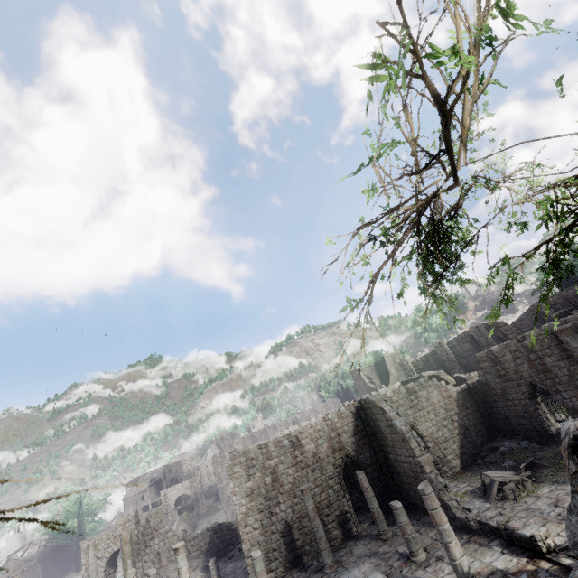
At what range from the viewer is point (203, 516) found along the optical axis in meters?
54.9

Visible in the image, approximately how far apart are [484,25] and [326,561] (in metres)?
20.7

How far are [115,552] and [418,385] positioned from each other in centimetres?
3616

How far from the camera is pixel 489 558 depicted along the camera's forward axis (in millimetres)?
11328

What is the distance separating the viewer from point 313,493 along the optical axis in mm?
18984

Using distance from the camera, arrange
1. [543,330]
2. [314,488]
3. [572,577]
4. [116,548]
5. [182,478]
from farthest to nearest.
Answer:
[182,478] > [116,548] > [314,488] > [543,330] > [572,577]

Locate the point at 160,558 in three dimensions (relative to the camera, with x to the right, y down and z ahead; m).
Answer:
(-10.45, 21.89, 23.47)

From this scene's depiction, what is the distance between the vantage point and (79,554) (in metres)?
60.3

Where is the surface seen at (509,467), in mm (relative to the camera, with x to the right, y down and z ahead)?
(13849, 11187, 18125)

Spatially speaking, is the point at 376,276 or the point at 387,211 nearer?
the point at 376,276

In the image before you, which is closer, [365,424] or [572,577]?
[572,577]

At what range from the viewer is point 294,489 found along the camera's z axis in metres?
18.9

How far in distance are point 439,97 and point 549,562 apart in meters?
15.7

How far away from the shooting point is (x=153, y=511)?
1251 inches

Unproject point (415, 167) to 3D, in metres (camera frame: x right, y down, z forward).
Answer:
(0.88, -0.84, 2.01)

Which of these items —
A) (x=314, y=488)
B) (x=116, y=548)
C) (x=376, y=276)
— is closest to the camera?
(x=376, y=276)

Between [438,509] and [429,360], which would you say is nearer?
[438,509]

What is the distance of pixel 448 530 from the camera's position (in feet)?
35.0

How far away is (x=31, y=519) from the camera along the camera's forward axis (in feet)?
1.78

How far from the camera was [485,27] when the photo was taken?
1120mm

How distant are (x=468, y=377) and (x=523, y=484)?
29.9ft

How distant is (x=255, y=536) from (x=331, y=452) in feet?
22.0

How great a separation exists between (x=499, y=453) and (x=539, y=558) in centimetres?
1096
